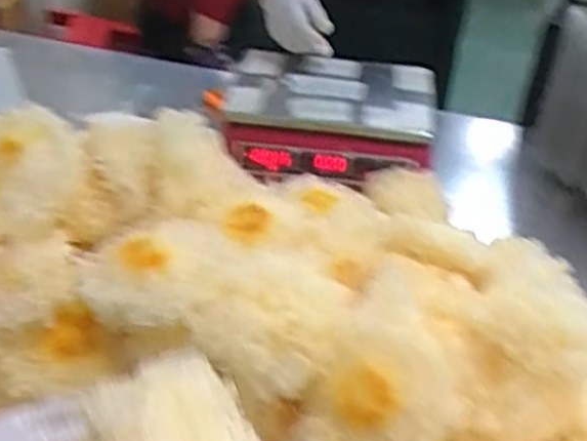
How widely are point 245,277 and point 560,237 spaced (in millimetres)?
642

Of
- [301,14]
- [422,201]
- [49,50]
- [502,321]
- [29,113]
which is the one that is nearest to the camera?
[502,321]

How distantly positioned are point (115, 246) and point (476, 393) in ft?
1.152

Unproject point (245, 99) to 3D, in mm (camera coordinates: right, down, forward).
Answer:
(-69, -174, 1118)

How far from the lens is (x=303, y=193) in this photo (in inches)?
37.37

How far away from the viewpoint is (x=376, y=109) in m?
1.084

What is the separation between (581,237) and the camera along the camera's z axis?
3.614 feet

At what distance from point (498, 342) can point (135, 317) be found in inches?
12.17

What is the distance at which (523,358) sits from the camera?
650 mm

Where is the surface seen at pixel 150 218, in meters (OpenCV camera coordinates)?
(-0.135, -0.001, 0.735)

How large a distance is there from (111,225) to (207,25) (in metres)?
1.536

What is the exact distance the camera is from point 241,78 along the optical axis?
117.2cm

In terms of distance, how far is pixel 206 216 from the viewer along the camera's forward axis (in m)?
0.758

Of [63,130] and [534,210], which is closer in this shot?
[63,130]

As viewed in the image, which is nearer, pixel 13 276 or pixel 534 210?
pixel 13 276

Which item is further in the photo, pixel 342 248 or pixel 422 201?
pixel 422 201

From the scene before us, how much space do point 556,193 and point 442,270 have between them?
0.481 metres

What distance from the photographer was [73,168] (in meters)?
0.732

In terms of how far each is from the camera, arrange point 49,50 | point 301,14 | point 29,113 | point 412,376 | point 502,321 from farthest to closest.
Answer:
point 49,50, point 301,14, point 29,113, point 502,321, point 412,376

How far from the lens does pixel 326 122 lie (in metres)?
1.053

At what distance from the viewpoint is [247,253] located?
687 mm

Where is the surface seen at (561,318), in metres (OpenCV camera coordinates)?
(0.231, 0.084, 0.653)

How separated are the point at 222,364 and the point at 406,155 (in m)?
0.520
